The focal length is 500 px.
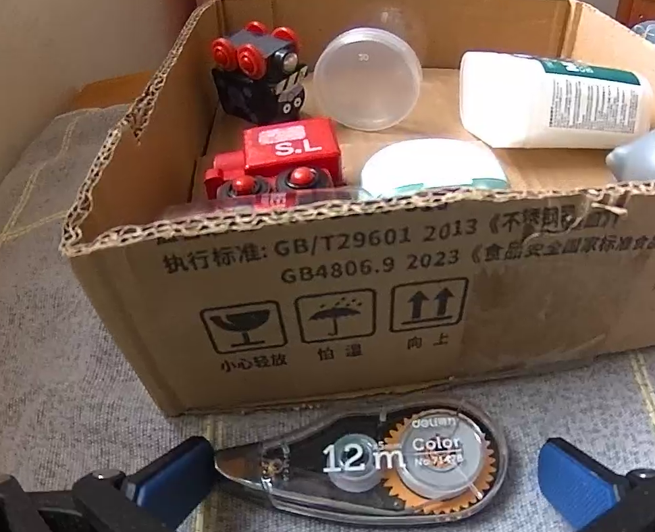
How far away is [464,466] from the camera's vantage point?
134 millimetres

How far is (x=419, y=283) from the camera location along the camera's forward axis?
4.89 inches

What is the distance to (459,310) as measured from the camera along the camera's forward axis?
5.26 inches

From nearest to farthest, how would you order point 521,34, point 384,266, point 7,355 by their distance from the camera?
point 384,266, point 7,355, point 521,34

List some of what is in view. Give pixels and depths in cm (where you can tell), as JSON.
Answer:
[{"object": "clear round tub", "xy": [367, 75]}, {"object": "cardboard box", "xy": [452, 288], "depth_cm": 12.7}, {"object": "red toy train", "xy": [283, 163], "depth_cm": 18.2}, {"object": "white bottle", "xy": [554, 99], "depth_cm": 19.9}, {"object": "clear correction-tape dispenser", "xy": [377, 464]}, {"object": "white-and-teal case", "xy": [431, 170], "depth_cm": 18.7}]

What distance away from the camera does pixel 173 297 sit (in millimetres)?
119

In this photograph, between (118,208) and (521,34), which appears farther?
(521,34)

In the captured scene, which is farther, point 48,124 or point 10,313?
point 48,124

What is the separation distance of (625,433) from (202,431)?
0.473ft

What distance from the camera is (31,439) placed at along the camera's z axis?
0.508 feet

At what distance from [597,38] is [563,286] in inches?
9.61

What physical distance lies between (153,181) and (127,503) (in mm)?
117

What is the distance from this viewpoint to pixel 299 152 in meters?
0.184

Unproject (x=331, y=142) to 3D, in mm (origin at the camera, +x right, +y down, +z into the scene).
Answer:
(1, -47, 189)

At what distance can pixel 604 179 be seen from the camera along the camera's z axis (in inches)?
8.57

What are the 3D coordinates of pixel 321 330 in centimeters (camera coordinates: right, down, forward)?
(-0.2, 1.7, 13.4)

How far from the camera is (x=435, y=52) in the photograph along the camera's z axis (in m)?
0.324

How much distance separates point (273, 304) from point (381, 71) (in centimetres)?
15.8
